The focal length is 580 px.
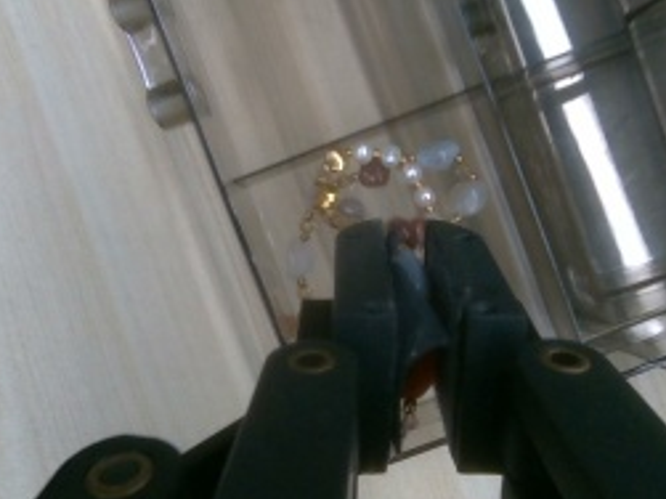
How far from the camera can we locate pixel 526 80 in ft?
0.604

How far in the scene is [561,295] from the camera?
188 mm

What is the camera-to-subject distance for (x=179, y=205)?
179mm

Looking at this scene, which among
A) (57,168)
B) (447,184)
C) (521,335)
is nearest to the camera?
(521,335)

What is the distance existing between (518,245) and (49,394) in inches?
6.05

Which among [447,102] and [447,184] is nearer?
[447,184]

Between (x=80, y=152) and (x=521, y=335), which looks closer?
(x=521, y=335)

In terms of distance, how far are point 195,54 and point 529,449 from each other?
0.498 feet

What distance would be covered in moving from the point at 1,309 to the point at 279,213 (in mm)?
89

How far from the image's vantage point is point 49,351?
0.178 metres

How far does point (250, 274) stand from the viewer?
0.595 feet

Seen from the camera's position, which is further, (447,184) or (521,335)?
(447,184)

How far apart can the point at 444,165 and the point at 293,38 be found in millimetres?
74

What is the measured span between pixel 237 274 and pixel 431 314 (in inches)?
4.00

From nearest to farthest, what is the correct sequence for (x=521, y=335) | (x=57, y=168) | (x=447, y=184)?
(x=521, y=335), (x=447, y=184), (x=57, y=168)

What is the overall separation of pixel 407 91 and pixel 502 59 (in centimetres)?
3.3

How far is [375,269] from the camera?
90mm

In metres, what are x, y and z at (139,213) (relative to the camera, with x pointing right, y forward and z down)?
(-0.059, 0.178, -0.011)

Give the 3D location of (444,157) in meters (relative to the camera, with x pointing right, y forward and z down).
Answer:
(0.027, 0.137, -0.022)

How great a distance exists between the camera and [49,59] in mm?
174

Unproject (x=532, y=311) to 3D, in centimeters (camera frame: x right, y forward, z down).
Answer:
(6.5, 18.7, 2.0)

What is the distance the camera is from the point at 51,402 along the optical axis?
0.179m

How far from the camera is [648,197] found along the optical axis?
0.189 m
